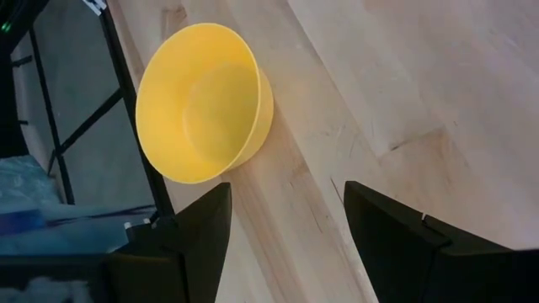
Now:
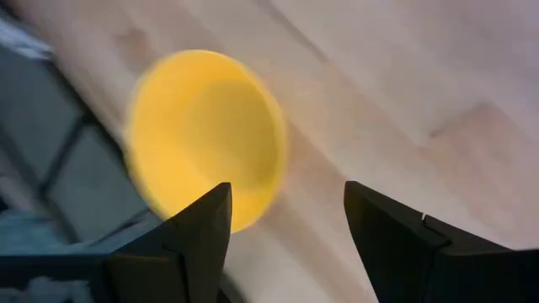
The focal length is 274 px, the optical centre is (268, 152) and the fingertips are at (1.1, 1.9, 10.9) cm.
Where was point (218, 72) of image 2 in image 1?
[230, 50]
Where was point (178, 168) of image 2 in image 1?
[172, 127]
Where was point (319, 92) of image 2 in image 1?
[308, 87]
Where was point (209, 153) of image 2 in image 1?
[203, 123]
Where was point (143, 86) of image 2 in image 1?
[164, 43]
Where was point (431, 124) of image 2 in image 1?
[393, 137]
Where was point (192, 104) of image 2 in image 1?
[202, 75]
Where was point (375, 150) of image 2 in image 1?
[340, 150]
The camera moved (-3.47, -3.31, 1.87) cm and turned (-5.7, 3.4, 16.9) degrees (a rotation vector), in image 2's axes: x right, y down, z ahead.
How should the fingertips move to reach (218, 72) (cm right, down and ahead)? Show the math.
Match in image 1: (230, 50)
Lens distortion: small
Corrected for the turn = (230, 50) rotated by (5.7, -3.4, -16.9) degrees = (178, 36)
Shift in x = 178 − 218 = -40 px
Pixels from centre = 178 − 268 = -90 px
Depth = (focal length × move right − pixels from centre × move ahead) / shift = (274 × (-3.47) − (-90) × 1.87) / (-40) = (-950.78 − (-168.3)) / (-40) = -782.48 / (-40) = 19.6 cm
Right of the camera = (x − centre x) × depth / focal length = (218 − 268) × 19.6 / 274 = -3.6 cm
Down from the camera = (y − centre y) × depth / focal length = (72 − 152) × 19.6 / 274 = -5.7 cm
From the fingertips = (right, down, depth) − fingertips = (-3.6, -5.7, 19.6) − (1.1, 1.9, 10.9) = (-4.7, -7.6, 8.7) cm
Between the fingers? no
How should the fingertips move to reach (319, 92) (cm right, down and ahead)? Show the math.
Match in image 1: (308, 87)
Lens distortion: small
Corrected for the turn = (308, 87) rotated by (5.7, -3.4, -16.9) degrees = (268, 51)
Shift in x = 268 − 319 = -51 px
Pixels from centre = 268 − 268 = 0 px
Depth = (focal length × move right − pixels from centre × move ahead) / shift = (274 × (-3.47) − 0 × 1.87) / (-51) = (-950.78 − 0) / (-51) = -950.78 / (-51) = 18.6 cm
Right of the camera = (x − centre x) × depth / focal length = (319 − 268) × 18.6 / 274 = 3.5 cm
Down from the camera = (y − centre y) × depth / focal length = (92 − 152) × 18.6 / 274 = -4.1 cm
From the fingertips = (right, down, depth) − fingertips = (3.5, -4.1, 18.6) − (1.1, 1.9, 10.9) = (2.4, -6.0, 7.7) cm
Between the fingers? no
